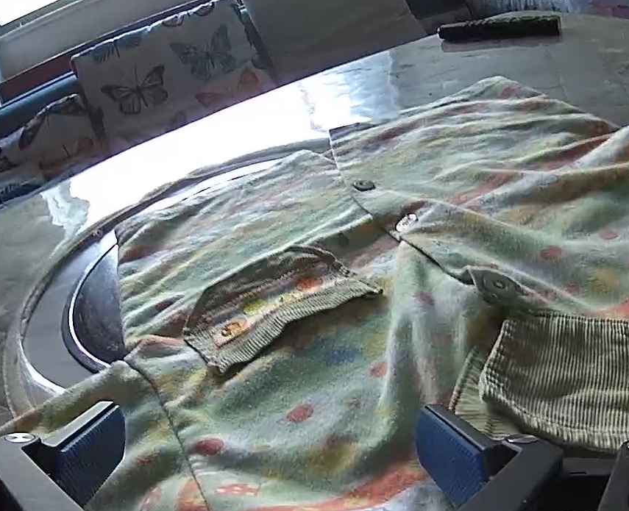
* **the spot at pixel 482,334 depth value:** 0.177 metres
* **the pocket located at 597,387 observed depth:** 0.150 metres
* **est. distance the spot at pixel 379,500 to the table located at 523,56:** 0.504 metres
